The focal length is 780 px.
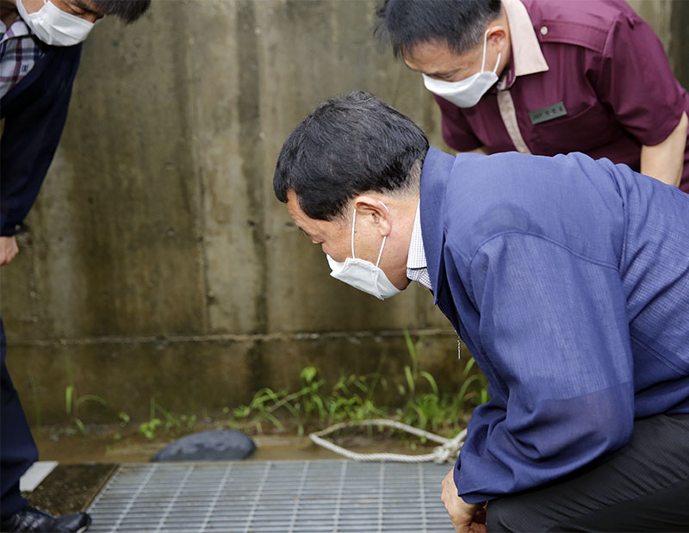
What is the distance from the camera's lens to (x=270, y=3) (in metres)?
3.62

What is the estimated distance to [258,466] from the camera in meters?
3.34

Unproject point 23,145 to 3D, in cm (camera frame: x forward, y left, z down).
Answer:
(288, 119, -45)

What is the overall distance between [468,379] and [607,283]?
2527mm

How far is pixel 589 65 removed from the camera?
2.43m

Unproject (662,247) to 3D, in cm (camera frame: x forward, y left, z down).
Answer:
(156, -64, -4)

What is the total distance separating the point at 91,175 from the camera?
12.4ft

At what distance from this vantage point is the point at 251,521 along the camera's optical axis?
287 centimetres

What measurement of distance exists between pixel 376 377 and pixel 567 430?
101 inches

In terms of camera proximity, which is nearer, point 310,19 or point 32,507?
point 32,507

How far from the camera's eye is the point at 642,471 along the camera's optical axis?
63.1 inches

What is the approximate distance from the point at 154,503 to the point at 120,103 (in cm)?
187

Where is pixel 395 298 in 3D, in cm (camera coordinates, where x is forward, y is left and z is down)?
(387, -26, 16)

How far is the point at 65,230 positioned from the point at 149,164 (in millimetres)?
530

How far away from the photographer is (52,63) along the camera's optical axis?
9.25ft

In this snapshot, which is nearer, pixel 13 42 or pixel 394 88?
pixel 13 42

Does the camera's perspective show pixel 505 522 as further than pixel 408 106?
No

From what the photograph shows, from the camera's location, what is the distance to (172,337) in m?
3.93

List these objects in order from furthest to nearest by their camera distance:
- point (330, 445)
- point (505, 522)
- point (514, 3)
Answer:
point (330, 445) → point (514, 3) → point (505, 522)

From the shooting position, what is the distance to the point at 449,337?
389cm

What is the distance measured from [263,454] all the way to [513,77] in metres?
2.08

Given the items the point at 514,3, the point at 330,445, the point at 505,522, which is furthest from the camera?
the point at 330,445

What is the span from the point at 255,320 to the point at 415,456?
110 centimetres
